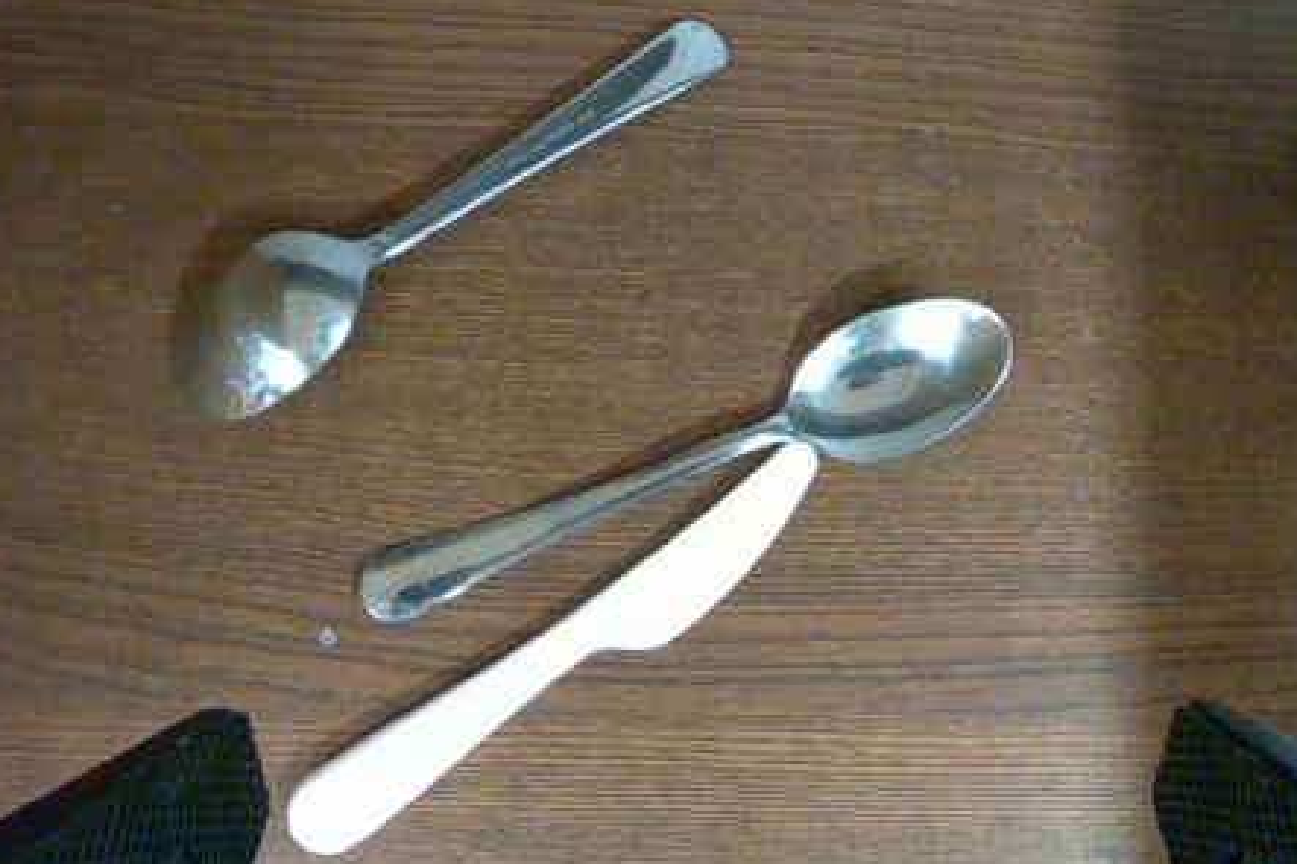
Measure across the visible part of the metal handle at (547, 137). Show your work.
Actual span: about 12.2 cm
Edges: (369, 244), (718, 35)
Span in the image = sqrt((718 - 369)^2 + (244 - 35)^2) = 407 px
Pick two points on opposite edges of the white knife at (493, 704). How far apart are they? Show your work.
Actual span: about 17.0 cm
Edges: (296, 841), (807, 488)
Span in the image = sqrt((807 - 296)^2 + (841 - 488)^2) = 621 px
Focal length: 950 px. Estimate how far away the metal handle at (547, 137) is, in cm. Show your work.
Depth = focal length * actual span / span in the image = 950 * 12.2 / 407 = 28.5 cm
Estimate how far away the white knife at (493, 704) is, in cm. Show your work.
Depth = focal length * actual span / span in the image = 950 * 17.0 / 621 = 26.0 cm
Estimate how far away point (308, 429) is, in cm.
27.0
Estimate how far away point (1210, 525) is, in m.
0.28
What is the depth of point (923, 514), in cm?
27.8
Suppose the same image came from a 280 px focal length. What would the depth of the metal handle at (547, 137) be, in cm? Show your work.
Depth = focal length * actual span / span in the image = 280 * 12.2 / 407 = 8.4 cm
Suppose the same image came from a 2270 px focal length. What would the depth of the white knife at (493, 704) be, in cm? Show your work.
Depth = focal length * actual span / span in the image = 2270 * 17.0 / 621 = 62.1 cm
